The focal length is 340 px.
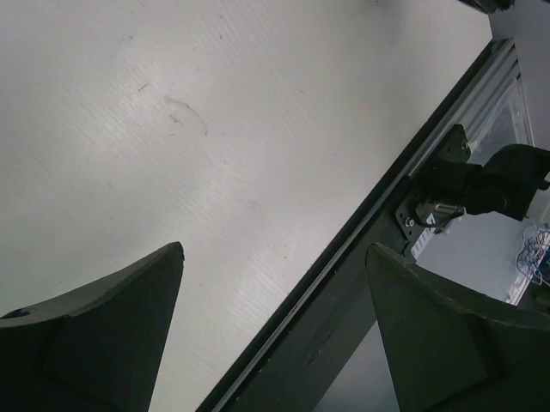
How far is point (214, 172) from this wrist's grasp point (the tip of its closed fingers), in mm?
187

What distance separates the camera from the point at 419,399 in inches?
3.74

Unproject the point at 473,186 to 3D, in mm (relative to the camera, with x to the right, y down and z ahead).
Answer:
(257, -32, 437)

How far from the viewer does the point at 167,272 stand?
0.128 metres

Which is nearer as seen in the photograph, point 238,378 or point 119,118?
point 119,118

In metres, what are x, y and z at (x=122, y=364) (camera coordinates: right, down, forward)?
(-0.043, 0.042, 0.092)

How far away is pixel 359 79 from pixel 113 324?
39.0 cm

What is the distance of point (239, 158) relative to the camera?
13.03 inches

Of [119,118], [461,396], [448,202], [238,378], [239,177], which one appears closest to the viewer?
[461,396]

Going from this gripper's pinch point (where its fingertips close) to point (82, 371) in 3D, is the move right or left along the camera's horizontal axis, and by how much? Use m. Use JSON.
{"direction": "left", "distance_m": 0.041}

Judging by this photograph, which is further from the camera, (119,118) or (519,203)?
(519,203)

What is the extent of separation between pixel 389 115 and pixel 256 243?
9.73 inches

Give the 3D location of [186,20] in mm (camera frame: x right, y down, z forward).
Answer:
(-75, -159, 278)

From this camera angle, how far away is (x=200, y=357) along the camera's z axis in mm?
350

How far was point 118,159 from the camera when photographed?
269 millimetres

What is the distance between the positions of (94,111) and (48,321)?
0.232 meters

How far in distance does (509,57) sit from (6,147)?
2.394ft

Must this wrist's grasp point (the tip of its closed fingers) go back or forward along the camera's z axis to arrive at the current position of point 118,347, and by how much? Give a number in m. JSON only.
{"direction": "back", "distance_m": 0.060}

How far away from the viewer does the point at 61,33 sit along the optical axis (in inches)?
9.18

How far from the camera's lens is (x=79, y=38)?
0.785ft

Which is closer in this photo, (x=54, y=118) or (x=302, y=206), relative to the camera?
(x=54, y=118)

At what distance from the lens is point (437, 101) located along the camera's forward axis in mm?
495

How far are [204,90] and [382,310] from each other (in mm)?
247

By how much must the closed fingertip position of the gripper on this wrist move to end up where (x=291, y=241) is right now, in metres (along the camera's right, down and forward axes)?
(0.018, 0.018, 0.240)

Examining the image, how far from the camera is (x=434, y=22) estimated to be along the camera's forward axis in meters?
0.457

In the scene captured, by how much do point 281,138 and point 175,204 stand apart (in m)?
0.129

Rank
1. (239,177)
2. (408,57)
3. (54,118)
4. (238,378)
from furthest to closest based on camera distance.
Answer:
1. (408,57)
2. (238,378)
3. (239,177)
4. (54,118)
